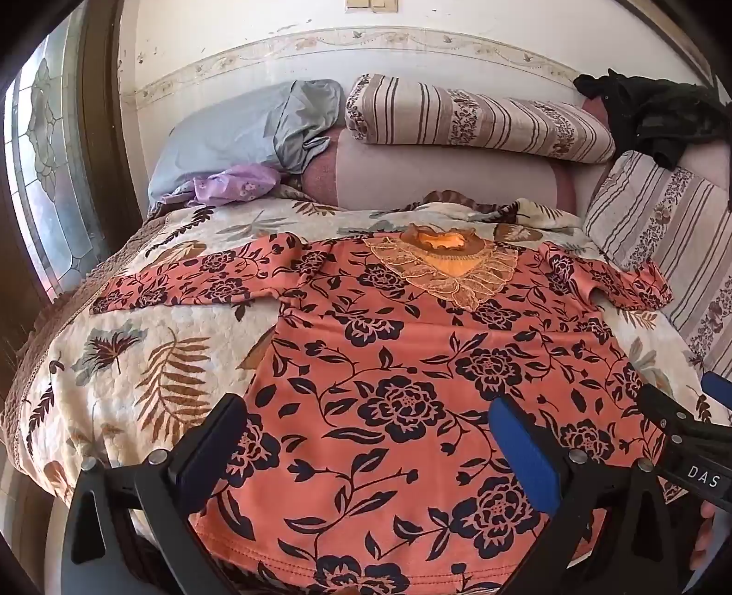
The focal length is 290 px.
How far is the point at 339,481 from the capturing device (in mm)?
188

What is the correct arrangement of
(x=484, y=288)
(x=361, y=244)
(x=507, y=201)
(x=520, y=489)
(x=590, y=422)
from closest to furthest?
1. (x=520, y=489)
2. (x=590, y=422)
3. (x=484, y=288)
4. (x=361, y=244)
5. (x=507, y=201)

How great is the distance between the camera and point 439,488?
181mm

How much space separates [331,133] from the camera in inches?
27.99

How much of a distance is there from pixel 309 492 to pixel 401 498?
71mm

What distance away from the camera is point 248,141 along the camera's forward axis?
25.84 inches

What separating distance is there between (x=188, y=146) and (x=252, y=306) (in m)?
0.730

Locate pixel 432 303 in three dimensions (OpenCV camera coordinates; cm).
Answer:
(9.1, 0.7, 38.2)

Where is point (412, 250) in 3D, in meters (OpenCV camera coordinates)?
(0.080, -0.082, 0.486)

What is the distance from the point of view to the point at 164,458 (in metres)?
0.059

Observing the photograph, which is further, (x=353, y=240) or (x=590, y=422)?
(x=353, y=240)

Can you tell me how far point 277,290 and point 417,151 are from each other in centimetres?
52.6

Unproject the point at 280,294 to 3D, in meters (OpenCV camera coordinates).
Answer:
(-0.111, -0.005, 0.360)

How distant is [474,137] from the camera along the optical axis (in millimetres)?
571

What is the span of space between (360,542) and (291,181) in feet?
2.589

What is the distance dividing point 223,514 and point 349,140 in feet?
2.577

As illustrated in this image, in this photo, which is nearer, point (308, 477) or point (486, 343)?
point (308, 477)

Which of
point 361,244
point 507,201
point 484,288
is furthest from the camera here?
point 507,201

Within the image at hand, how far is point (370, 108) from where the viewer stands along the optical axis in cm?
53.7

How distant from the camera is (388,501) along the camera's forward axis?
0.174 m

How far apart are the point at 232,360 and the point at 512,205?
26.34 inches

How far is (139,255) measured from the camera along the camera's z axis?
525 millimetres

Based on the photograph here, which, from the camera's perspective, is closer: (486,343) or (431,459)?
(431,459)
